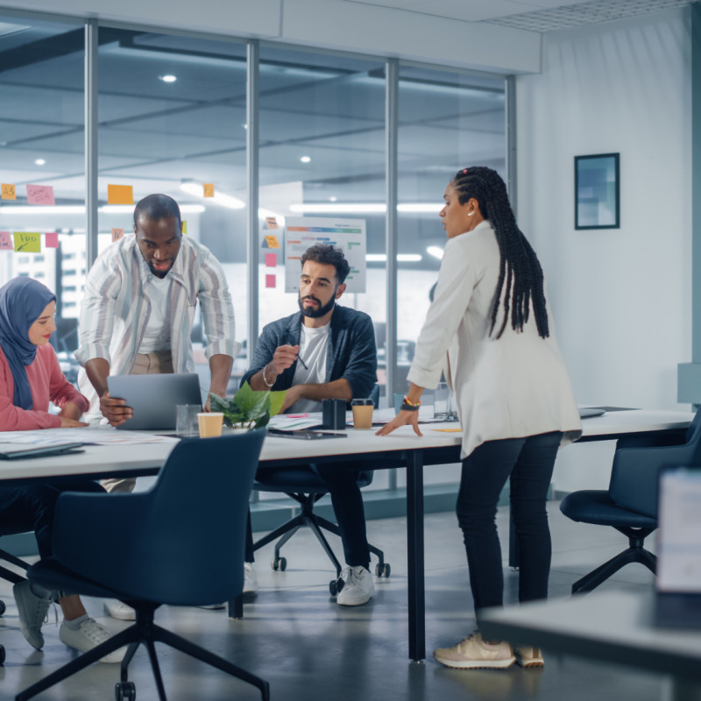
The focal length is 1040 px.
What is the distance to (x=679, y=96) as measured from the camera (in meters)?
5.97

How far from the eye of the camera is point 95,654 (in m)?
2.70

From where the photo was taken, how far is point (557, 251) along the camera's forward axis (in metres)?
6.52

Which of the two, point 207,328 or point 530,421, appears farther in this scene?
point 207,328

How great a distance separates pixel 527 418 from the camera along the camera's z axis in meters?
3.11

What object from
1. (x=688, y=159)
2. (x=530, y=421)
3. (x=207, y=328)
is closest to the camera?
(x=530, y=421)

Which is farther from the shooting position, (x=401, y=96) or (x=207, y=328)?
(x=401, y=96)

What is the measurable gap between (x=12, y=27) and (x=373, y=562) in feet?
10.00

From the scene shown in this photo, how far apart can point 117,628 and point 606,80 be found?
4351 millimetres

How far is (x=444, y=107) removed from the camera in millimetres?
6477

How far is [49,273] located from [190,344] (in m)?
1.27

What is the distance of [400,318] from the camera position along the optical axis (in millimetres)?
6316

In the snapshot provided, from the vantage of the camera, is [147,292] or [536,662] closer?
[536,662]

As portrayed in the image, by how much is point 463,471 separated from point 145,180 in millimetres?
2836

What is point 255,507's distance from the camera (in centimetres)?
561

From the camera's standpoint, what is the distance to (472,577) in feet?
10.7

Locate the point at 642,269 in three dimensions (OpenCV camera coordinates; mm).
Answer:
(1733, -481, 6145)

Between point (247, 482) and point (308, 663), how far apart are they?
3.17 feet

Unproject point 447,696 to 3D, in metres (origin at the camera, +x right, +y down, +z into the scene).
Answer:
(0.28, 1.01, 3.03)

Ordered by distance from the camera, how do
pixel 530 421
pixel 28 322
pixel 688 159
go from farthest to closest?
1. pixel 688 159
2. pixel 28 322
3. pixel 530 421

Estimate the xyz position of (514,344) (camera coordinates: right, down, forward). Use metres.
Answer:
(0.49, -0.02, 3.12)

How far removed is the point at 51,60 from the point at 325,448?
2943 millimetres

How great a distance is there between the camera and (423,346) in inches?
124
